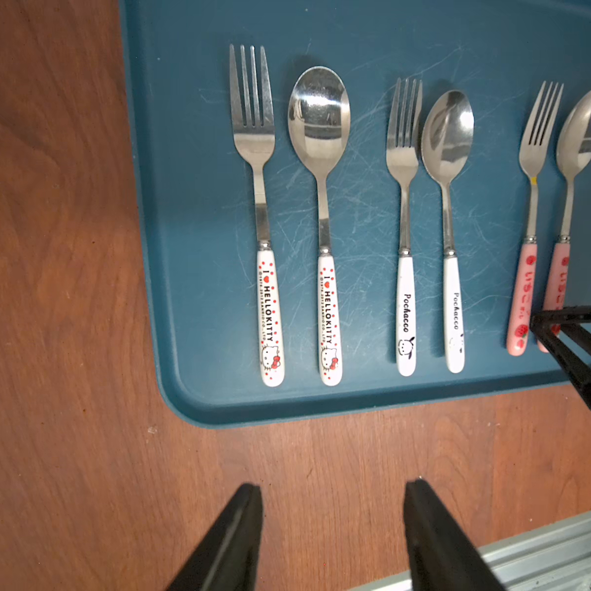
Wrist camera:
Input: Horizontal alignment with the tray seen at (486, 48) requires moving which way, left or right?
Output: Right
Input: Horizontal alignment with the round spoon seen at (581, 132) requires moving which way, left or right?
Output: Right
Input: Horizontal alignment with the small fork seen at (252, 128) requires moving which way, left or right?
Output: Left
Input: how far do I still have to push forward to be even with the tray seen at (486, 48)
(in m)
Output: 0.202 m
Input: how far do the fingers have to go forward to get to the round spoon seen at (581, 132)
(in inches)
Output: 7.7 in
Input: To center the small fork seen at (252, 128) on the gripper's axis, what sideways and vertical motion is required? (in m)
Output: Left 0.049 m, up 0.083 m
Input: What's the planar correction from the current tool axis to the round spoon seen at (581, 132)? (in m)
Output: Right 0.173 m, up 0.080 m
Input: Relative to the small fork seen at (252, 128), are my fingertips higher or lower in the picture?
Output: Lower
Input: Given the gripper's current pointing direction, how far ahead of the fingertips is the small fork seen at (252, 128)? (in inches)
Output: 5.7 in
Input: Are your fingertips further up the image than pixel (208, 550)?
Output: Yes
